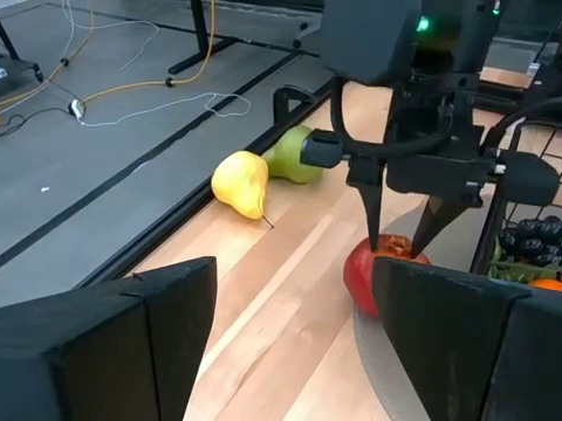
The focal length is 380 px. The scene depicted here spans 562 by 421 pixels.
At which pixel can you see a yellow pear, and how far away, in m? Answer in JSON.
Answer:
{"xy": [240, 183], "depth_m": 0.506}

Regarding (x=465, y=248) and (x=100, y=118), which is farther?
(x=100, y=118)

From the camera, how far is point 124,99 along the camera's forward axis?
2.827 metres

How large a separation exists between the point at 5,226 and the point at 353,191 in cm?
187.9

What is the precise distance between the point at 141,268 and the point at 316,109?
0.514m

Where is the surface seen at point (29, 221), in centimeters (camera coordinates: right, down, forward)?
(-124.6, 5.5, 180.0)

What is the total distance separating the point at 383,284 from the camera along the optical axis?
10.1 centimetres

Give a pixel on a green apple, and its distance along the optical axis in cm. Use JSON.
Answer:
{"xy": [290, 152], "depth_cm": 56.2}

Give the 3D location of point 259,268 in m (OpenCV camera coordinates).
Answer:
(-0.029, 0.074, 0.484)

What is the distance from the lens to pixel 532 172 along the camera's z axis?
0.284 m

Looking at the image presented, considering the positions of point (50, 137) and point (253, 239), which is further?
point (50, 137)

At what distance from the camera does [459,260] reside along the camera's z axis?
1.575ft

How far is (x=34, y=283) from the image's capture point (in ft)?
4.955

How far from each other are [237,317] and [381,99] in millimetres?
608

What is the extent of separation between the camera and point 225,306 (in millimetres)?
436

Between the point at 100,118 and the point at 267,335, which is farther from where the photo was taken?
the point at 100,118

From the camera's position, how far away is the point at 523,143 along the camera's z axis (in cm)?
65.3

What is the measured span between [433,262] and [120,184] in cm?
188.5

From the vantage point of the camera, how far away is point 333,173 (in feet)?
2.117
